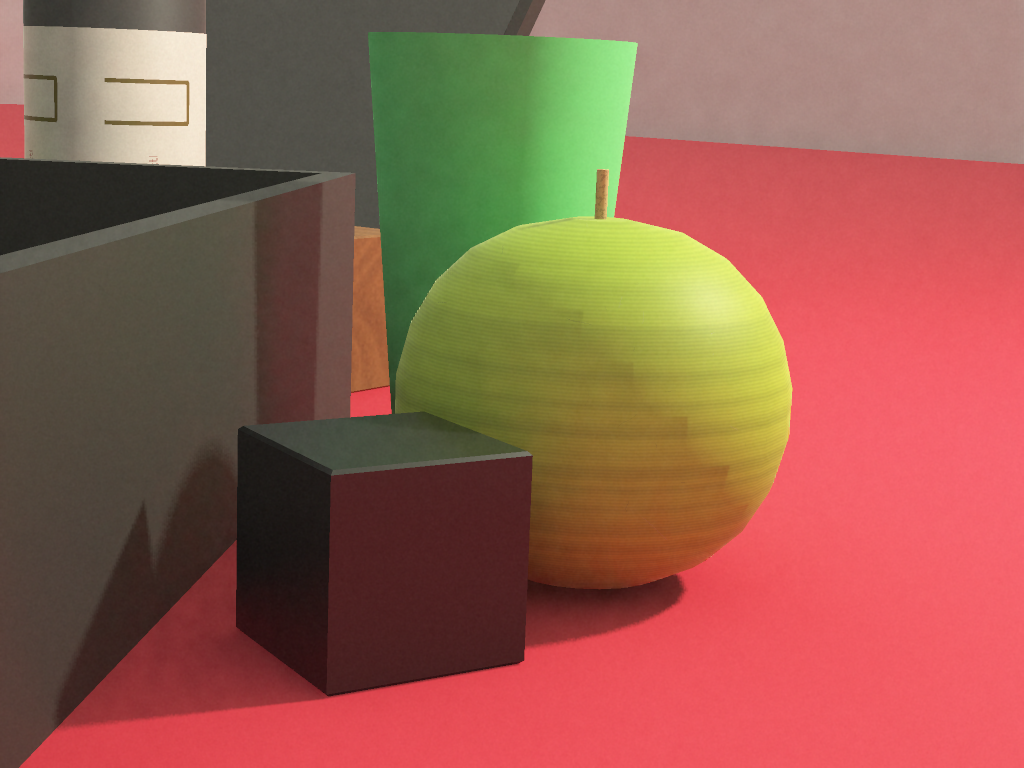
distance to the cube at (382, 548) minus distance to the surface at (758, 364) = -4 cm
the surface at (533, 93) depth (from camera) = 38 cm
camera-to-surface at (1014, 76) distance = 268 cm
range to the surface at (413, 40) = 39 cm
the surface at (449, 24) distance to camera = 91 cm
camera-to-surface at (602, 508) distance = 32 cm
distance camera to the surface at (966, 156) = 276 cm
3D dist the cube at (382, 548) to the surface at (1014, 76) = 258 cm
